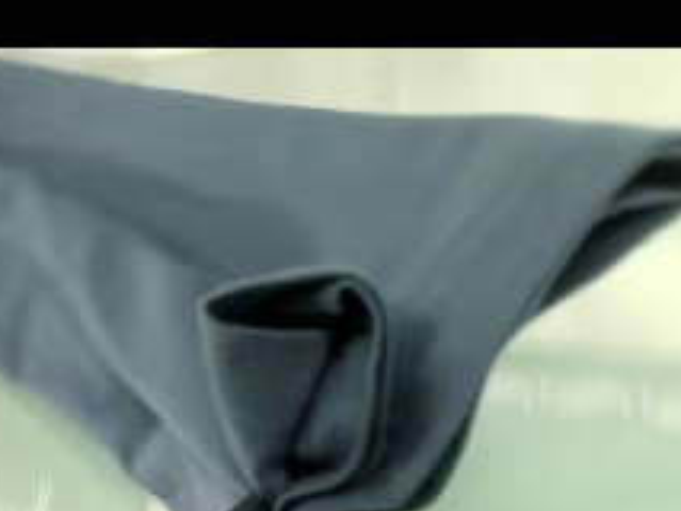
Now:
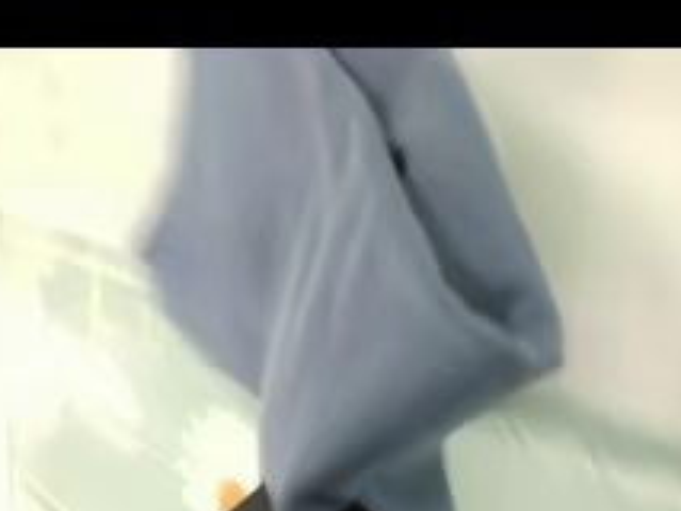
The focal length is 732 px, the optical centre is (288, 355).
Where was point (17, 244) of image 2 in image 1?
out of view
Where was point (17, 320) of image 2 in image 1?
out of view
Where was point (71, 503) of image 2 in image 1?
out of view
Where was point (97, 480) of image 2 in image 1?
out of view
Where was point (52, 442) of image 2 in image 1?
out of view
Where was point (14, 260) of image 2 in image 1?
out of view
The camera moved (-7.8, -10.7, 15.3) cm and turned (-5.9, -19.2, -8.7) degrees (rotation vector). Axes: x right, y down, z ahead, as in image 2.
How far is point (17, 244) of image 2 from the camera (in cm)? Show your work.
Same point in image 1: out of view, so can't triangulate
Depth by eye ~ 74.6 cm
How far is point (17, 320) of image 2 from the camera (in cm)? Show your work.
Same point in image 1: out of view, so can't triangulate
Depth by eye ~ 77.8 cm
